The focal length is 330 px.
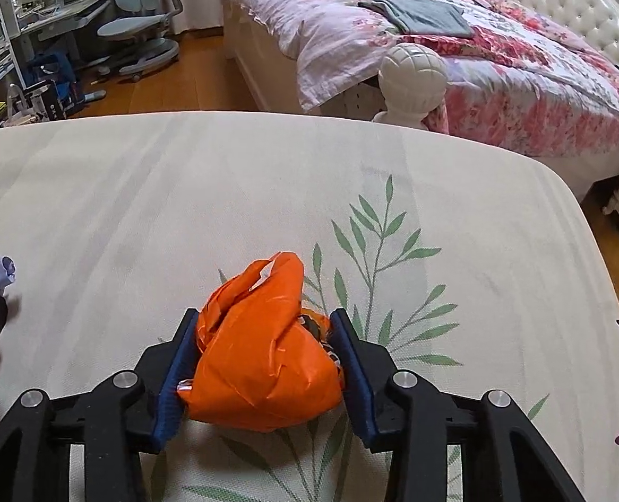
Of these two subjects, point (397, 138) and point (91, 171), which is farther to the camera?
point (397, 138)

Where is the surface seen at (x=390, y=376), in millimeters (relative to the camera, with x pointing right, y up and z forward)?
(21, -31, 77)

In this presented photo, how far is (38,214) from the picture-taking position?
0.152m

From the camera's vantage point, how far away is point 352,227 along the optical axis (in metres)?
0.162

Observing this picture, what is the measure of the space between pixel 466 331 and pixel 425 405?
7.9 centimetres

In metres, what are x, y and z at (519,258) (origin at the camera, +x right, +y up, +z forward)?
(0.121, -0.006, 0.160)

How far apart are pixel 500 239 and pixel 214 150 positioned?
18.2cm

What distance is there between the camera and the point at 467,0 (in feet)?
4.157

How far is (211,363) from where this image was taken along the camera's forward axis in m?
0.076

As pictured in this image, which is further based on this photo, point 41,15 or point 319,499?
point 41,15

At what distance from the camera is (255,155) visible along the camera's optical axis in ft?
0.629

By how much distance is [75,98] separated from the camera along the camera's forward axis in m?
1.281

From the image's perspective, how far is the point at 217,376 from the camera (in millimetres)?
74

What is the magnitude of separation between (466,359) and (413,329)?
28 millimetres

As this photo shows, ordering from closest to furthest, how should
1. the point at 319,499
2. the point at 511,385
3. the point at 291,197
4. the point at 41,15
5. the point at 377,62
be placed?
the point at 319,499, the point at 511,385, the point at 291,197, the point at 377,62, the point at 41,15

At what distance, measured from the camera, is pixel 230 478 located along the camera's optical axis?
0.090 m

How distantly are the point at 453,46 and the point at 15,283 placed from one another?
600 millimetres
